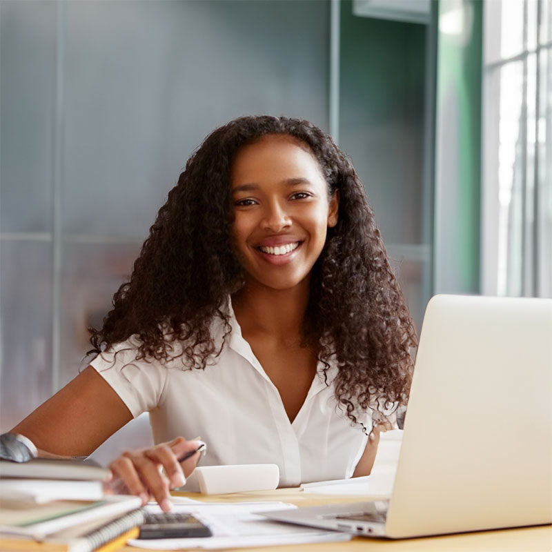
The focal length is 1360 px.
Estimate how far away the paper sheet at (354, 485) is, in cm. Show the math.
Edge pixels: (305, 493), (402, 430)
True size ≈ 10.1 cm
Size in the image = √((402 - 305)² + (493 - 430)²) = 116 px
Depth = focal length · true size / size in the image = 1360 · 10.1 / 116 = 118.4 cm
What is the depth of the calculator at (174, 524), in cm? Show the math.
Edge pixels: (138, 534), (211, 531)
True size ≈ 6.3 cm
Size in the image = √((211 - 138)² + (534 - 531)²) = 73 px
Depth = focal length · true size / size in the image = 1360 · 6.3 / 73 = 117.4 cm
